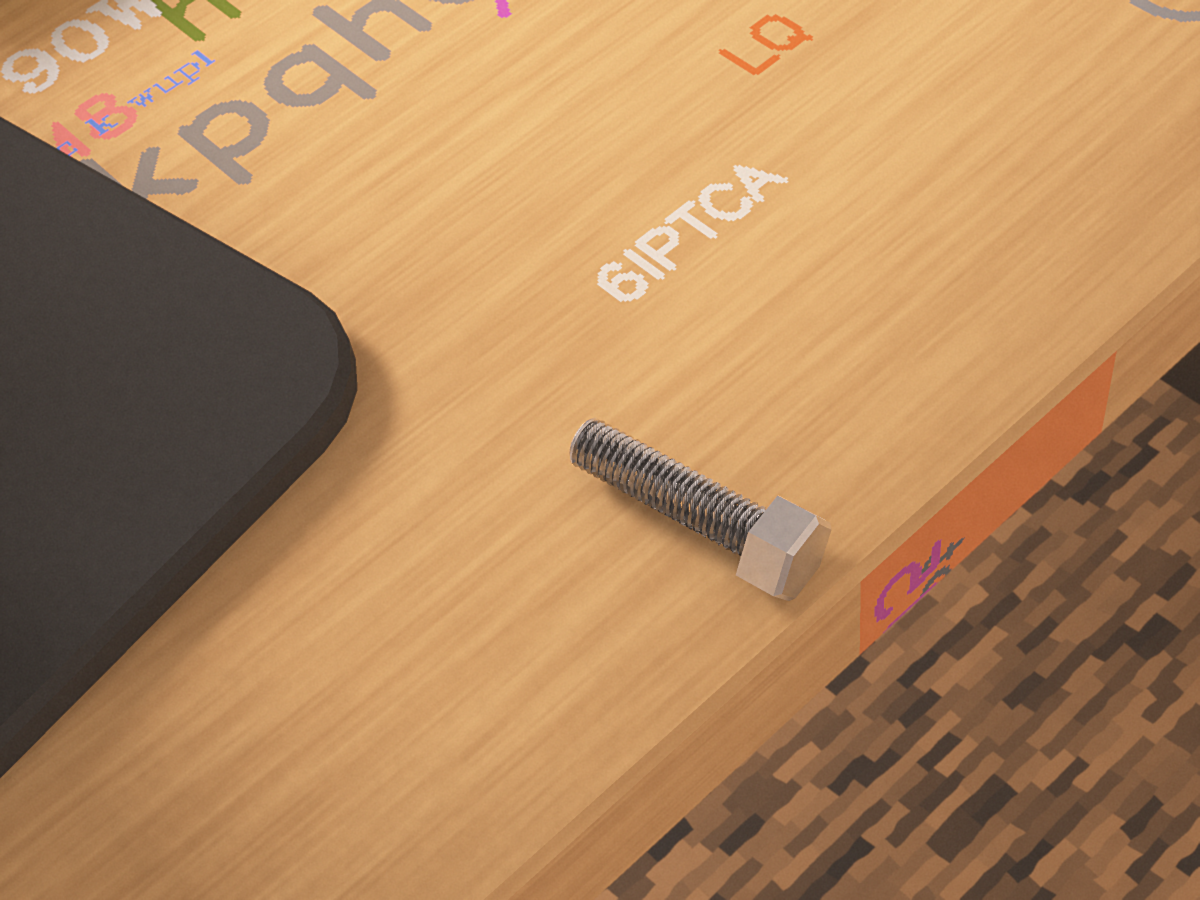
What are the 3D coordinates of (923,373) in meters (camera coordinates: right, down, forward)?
(0.061, -0.015, 0.351)

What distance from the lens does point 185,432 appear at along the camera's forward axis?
1.144 ft

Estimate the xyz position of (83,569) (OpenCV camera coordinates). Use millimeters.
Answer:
(-93, 21, 332)

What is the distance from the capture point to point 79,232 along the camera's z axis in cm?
38.3

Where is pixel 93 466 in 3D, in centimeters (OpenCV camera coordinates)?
(-9.5, 0.3, 34.6)

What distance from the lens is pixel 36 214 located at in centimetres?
38.8

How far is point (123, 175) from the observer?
40.7 centimetres

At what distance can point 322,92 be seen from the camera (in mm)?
416

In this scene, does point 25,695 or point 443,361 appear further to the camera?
point 443,361

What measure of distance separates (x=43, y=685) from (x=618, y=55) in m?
0.188

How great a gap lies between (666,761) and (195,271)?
0.466 feet

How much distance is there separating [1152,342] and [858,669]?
1008mm

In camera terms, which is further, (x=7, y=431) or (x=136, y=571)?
(x=7, y=431)

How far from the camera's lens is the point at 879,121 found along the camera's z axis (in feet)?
1.286

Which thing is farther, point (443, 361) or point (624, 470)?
point (443, 361)

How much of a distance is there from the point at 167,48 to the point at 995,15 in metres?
0.189

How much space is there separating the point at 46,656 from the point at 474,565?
76 mm

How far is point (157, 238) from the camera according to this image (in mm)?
380

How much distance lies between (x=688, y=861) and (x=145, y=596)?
3.259 feet

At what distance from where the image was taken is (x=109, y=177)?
40.7cm

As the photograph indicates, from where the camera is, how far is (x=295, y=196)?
39.7 cm
